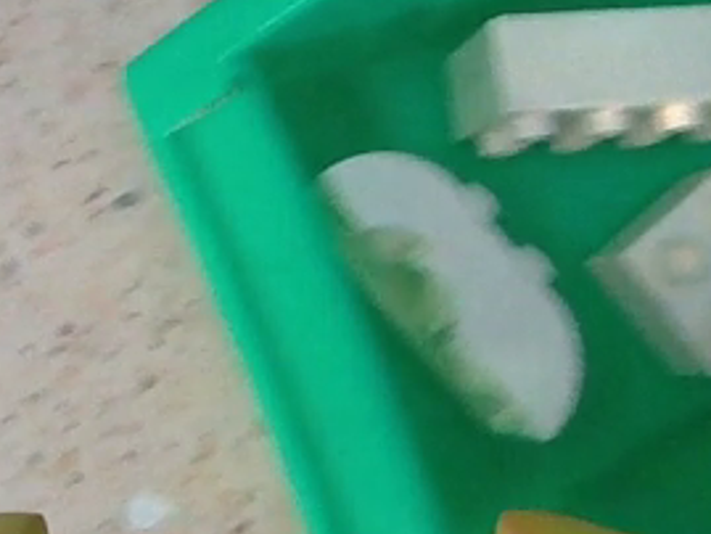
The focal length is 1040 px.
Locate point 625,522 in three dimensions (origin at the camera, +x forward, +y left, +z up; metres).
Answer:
(0.195, -0.048, -0.045)

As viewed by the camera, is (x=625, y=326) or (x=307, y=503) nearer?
(x=307, y=503)

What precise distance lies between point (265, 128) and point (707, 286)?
0.325 feet

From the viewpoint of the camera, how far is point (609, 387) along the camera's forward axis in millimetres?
231

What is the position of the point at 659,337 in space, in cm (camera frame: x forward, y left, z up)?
(22.8, -6.4, -1.4)

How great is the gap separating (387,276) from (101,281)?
6.0 cm

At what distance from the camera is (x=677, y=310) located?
0.709ft

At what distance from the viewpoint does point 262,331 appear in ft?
0.61

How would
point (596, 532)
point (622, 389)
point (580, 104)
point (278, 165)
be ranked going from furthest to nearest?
point (622, 389), point (580, 104), point (278, 165), point (596, 532)

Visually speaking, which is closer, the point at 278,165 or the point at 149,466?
the point at 278,165

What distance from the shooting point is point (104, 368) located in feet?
0.69

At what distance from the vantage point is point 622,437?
0.23 metres

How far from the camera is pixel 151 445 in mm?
213

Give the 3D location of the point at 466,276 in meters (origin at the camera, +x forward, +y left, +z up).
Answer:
(0.195, -0.020, -0.001)

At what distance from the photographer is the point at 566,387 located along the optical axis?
0.20 m

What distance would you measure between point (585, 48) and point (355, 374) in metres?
0.08

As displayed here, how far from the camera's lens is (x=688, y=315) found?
217 mm

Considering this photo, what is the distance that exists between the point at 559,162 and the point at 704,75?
0.04 m

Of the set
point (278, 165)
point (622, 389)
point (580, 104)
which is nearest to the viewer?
point (278, 165)

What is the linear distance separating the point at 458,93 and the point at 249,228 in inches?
2.60

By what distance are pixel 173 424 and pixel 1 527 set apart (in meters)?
0.13

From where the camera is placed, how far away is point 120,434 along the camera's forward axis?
0.21m

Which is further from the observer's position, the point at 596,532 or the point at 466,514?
the point at 466,514
